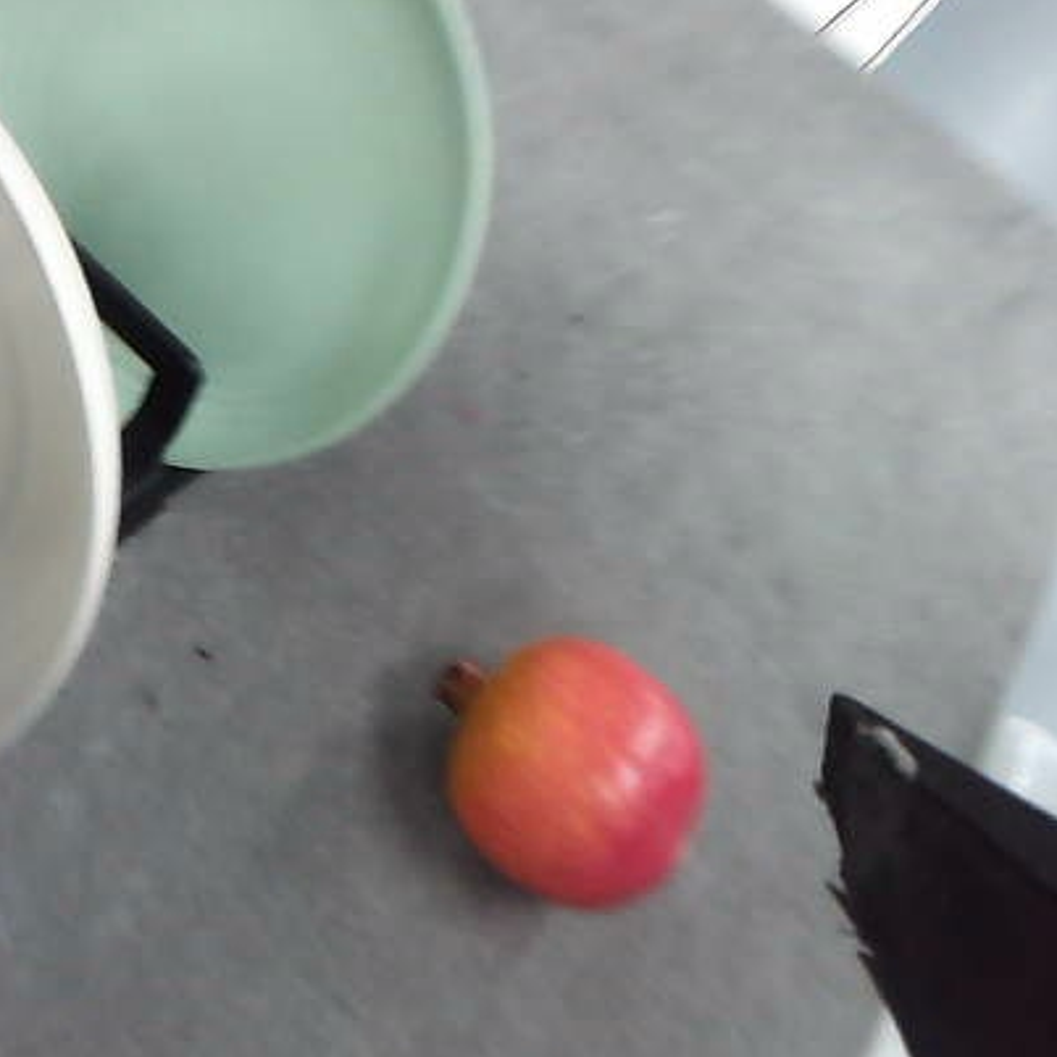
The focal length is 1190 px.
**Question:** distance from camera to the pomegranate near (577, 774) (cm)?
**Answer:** Roughly 35.5 cm.

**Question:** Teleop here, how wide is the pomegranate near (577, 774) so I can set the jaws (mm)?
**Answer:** Roughly 81 mm.

